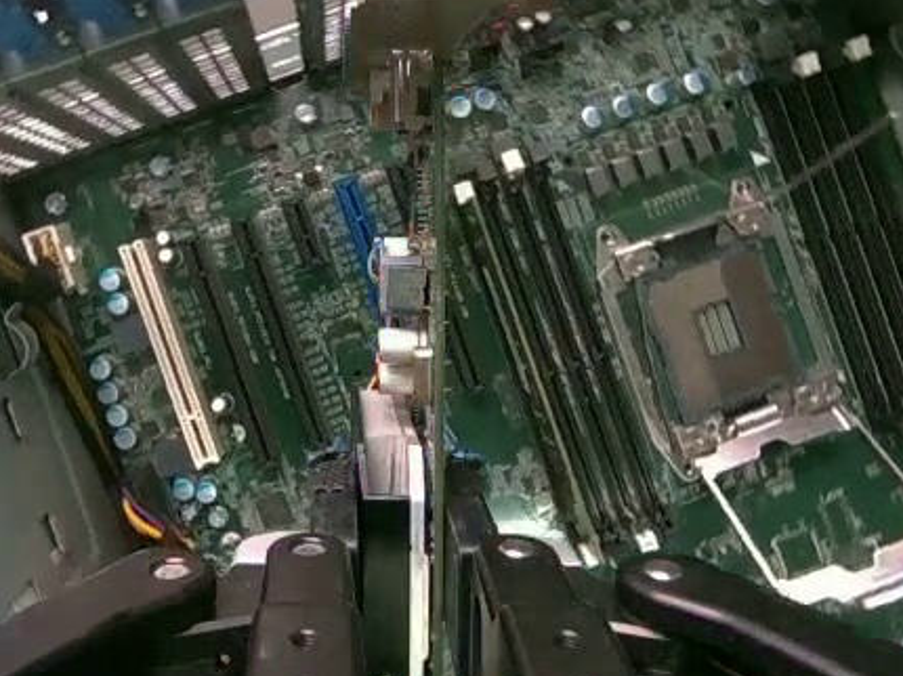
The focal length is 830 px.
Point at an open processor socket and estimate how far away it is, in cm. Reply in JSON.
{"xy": [723, 341], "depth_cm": 31.4}
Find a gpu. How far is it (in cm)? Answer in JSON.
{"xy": [397, 425], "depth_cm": 14.7}
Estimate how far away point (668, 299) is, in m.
0.313
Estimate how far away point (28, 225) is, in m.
0.310
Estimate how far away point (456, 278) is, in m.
0.312
